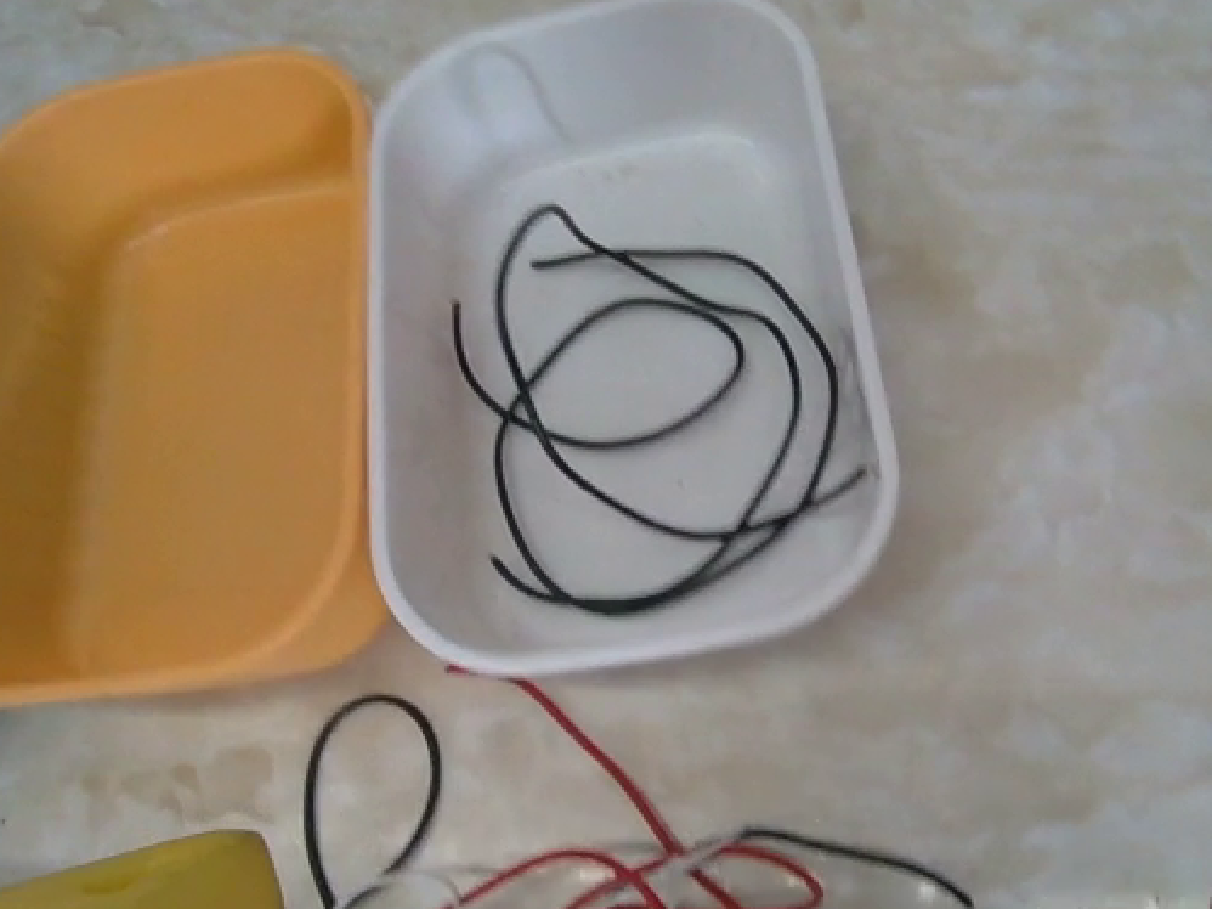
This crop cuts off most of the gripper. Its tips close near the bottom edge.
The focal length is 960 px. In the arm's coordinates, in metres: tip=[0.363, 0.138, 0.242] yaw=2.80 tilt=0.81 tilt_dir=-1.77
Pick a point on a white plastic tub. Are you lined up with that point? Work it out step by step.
White plastic tub: pixel (661, 113)
Going straight down, the gripper lands at: (848, 871)
Gap right in the image: about -0.063 m
Gap up in the image: about 0.293 m
Image right, in the arm's axes = (cos(yaw), sin(yaw)) = (cos(2.80), sin(2.80)) = (-0.942, 0.335)
Image up, in the arm's axes = (-sin(yaw), cos(yaw)) = (-0.335, -0.942)
Move = gap right * image right + gap up * image up = -0.063 * (-0.942, 0.335) + 0.293 * (-0.335, -0.942) = (-0.039, -0.297) m
Goal = tip + move = (0.363, 0.138) + (-0.039, -0.297) = (0.324, -0.159) m
Length of the move = sqrt((-0.039)^2 + (-0.297)^2) = 0.300 m
Lined up (within 0.02 m)? 0.300 >= 0.02, so no
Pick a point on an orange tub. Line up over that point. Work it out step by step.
Orange tub: pixel (166, 494)
Going straight down, the gripper lands at: (848, 871)
Gap right in the image: about -0.266 m
Gap up in the image: about 0.142 m
Image right, in the arm's axes = (cos(yaw), sin(yaw)) = (cos(2.80), sin(2.80)) = (-0.942, 0.335)
Image up, in the arm's axes = (-sin(yaw), cos(yaw)) = (-0.335, -0.942)
Move = gap right * image right + gap up * image up = -0.266 * (-0.942, 0.335) + 0.142 * (-0.335, -0.942) = (0.203, -0.223) m
Goal = tip + move = (0.363, 0.138) + (0.203, -0.223) = (0.566, -0.085) m
Length of the move = sqrt(0.203^2 + (-0.223)^2) = 0.302 m
Already lined up (within 0.02 m)? 0.302 >= 0.02, so no
